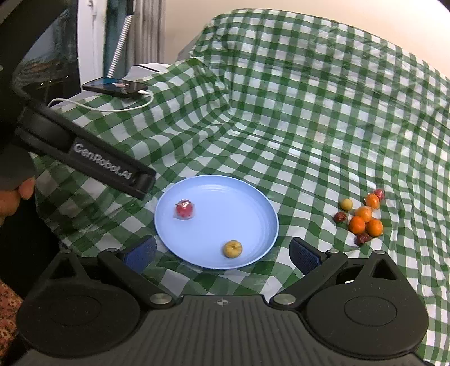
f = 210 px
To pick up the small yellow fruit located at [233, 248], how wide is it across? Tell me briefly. Best guess: 1.1in.
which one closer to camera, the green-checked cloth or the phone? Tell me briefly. Going with the phone.
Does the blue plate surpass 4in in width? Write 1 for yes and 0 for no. 1
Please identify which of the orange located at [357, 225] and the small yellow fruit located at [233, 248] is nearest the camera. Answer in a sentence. The small yellow fruit is closest.
